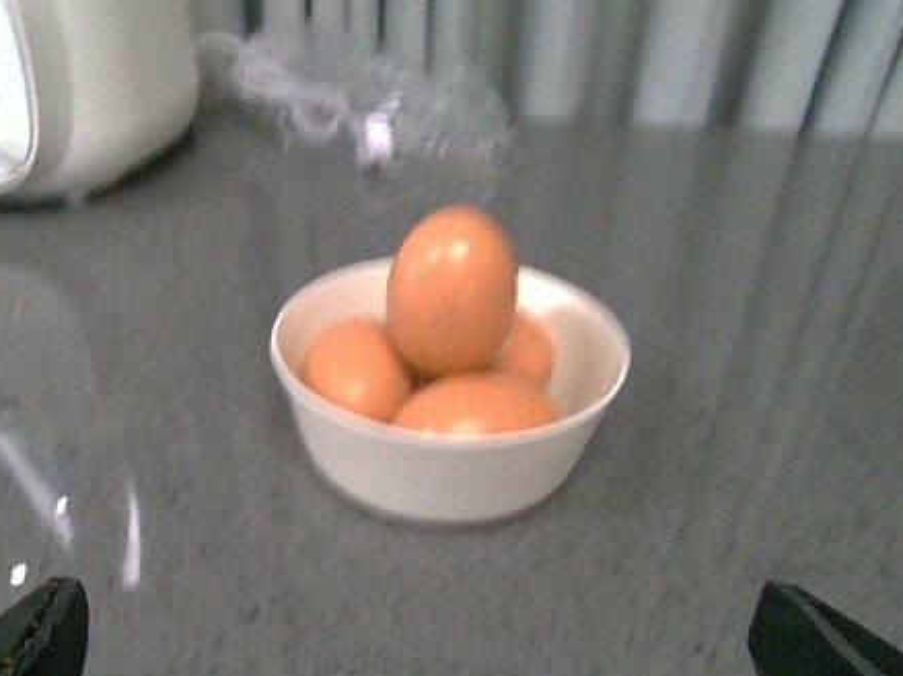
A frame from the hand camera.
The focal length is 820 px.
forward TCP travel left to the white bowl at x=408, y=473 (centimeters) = 12.9
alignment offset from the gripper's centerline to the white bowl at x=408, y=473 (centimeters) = right 1.2, down 6.7
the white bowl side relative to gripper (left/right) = right
